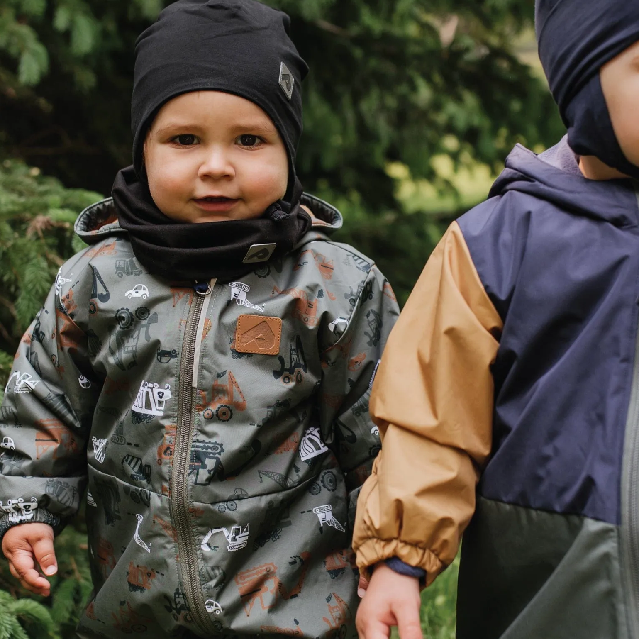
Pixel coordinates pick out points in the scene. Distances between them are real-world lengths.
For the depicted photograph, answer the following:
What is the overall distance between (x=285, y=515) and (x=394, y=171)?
5770 millimetres

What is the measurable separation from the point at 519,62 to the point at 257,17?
2.47 metres

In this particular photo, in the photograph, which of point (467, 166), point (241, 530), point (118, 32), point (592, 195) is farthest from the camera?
point (467, 166)

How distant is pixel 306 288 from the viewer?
2173 millimetres

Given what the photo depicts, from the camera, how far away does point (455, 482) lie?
5.84ft

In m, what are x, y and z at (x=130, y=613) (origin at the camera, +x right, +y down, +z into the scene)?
(-0.42, 0.66, 2.21)

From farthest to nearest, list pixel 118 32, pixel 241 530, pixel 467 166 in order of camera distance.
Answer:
1. pixel 467 166
2. pixel 118 32
3. pixel 241 530

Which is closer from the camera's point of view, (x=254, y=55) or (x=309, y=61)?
(x=254, y=55)

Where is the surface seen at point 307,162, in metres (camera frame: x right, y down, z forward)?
(-0.05, -0.69, 4.40)

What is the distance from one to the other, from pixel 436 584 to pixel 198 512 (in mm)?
1653

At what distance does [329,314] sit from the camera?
7.12 feet

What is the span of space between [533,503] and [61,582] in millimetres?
1842

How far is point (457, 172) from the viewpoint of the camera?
207 inches

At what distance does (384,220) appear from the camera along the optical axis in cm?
492

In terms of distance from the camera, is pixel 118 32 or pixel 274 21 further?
pixel 118 32

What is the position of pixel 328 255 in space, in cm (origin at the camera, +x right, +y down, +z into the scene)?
(2, -14, 226)

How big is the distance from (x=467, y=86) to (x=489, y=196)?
2.65 meters

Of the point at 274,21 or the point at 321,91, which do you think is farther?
the point at 321,91

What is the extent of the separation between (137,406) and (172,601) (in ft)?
1.41

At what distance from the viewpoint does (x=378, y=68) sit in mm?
4301

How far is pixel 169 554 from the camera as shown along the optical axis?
2.12 m

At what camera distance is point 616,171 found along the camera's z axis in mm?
1817

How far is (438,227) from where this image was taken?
16.3 feet
